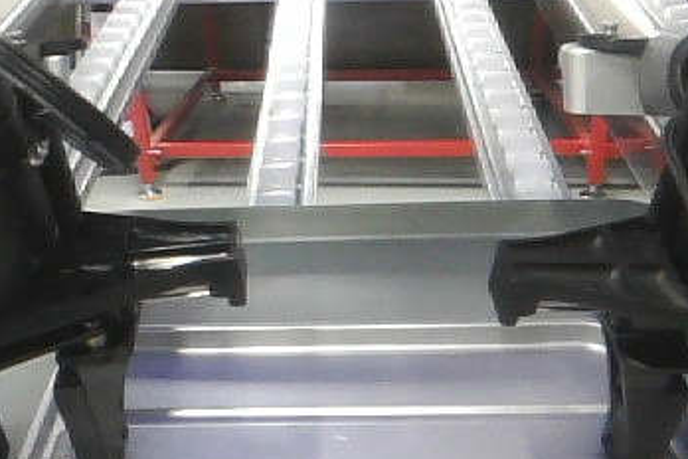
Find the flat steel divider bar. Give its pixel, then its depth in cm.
(609, 6), 74.5 cm
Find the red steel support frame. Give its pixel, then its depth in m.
(576, 117), 0.333 m
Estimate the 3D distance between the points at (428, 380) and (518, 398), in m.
0.037
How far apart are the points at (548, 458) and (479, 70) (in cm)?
43.9
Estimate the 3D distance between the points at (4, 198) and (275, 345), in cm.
17.1
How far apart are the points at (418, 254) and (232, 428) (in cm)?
15.7
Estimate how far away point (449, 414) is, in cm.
37.8
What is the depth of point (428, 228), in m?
0.495
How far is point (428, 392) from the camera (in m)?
0.387
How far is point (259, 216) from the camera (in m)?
0.498
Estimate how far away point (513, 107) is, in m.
0.657
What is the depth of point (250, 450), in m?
0.361
